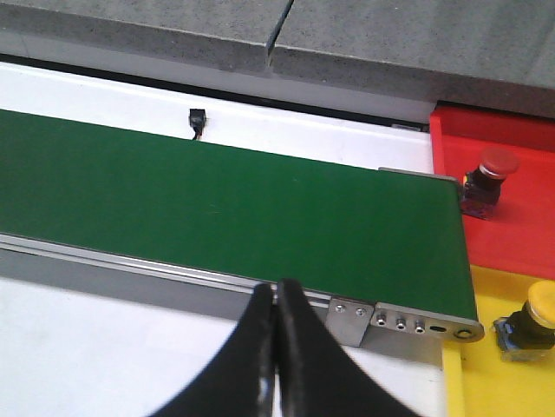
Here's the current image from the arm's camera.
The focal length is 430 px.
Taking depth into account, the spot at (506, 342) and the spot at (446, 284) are 8.1 centimeters apart.
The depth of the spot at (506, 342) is 35.6 centimeters.
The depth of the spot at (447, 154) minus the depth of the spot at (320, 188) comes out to 15.1 centimeters.
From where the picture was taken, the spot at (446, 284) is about 33.5 centimeters away.
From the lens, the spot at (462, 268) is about 34.8 centimeters away.
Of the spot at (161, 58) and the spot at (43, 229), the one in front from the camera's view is the spot at (43, 229).
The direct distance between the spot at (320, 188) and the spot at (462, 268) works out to 13.7 centimeters.
